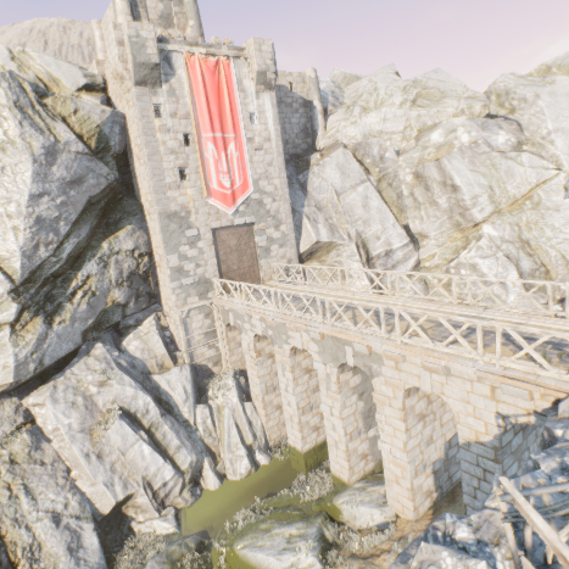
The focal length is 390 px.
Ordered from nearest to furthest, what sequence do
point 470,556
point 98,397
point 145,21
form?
point 470,556
point 98,397
point 145,21

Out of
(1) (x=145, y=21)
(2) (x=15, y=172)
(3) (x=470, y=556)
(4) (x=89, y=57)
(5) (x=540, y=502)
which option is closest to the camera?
(3) (x=470, y=556)

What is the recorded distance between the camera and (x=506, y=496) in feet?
14.6

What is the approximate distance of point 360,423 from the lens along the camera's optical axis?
16866mm

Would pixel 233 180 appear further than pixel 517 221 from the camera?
No

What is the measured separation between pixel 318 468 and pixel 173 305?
11.2 meters

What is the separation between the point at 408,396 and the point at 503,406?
3.36 meters

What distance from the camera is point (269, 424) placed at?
21.6m

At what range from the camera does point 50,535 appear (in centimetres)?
1537

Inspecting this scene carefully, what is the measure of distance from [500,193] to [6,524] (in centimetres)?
3116

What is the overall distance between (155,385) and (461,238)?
21.6 metres

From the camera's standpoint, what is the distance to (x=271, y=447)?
71.5 feet

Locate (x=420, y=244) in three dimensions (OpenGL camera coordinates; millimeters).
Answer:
(9630, 2927, -28278)

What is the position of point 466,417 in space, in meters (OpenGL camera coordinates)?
(5.12, -3.74, -11.65)

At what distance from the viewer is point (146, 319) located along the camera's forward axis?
72.5 feet

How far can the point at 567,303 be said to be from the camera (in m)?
12.6

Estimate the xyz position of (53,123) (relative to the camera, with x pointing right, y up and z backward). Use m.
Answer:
(-11.27, 7.82, -17.89)

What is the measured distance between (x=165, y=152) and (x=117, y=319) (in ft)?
30.6

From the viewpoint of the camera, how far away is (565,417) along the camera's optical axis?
27.7 ft

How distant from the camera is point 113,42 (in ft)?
59.9

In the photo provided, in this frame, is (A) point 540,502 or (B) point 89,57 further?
(B) point 89,57

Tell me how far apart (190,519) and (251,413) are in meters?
5.65

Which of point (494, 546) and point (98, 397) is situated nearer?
point (494, 546)
